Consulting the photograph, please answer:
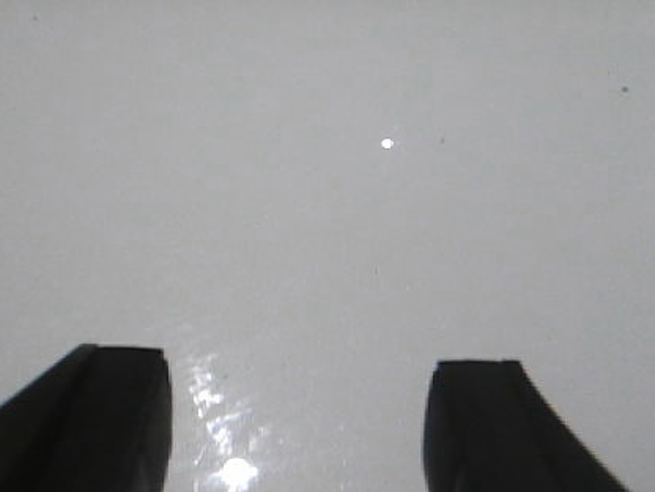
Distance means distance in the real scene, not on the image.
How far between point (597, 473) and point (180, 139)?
49.5cm

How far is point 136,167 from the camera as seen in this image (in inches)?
20.85

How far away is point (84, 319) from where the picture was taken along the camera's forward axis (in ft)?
1.42

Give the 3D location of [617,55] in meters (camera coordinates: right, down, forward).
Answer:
(0.240, -0.157, 0.647)

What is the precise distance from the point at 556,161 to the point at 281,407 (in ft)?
0.91

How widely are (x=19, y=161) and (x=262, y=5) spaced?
28.1 cm

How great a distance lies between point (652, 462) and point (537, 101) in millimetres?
307

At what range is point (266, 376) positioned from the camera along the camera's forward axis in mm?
406

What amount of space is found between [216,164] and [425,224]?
0.499 ft

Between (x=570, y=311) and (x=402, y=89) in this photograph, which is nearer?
(x=570, y=311)

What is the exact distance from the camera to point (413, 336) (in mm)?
428

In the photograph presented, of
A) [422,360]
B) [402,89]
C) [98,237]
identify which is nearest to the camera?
[422,360]

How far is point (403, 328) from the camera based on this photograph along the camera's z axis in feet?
1.42

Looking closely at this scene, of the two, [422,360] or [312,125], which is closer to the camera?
[422,360]

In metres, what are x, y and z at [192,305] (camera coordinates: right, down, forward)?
(-0.077, 0.034, 0.440)

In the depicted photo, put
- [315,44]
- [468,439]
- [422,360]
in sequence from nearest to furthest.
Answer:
[468,439], [422,360], [315,44]

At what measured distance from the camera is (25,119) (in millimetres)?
568

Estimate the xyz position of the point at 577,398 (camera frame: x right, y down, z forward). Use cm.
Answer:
(12.7, 7.7, 40.2)

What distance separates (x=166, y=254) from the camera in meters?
0.47

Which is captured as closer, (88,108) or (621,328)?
(621,328)

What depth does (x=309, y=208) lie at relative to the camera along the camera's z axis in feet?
1.65

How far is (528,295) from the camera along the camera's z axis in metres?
0.45

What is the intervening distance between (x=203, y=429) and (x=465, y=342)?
0.15 meters
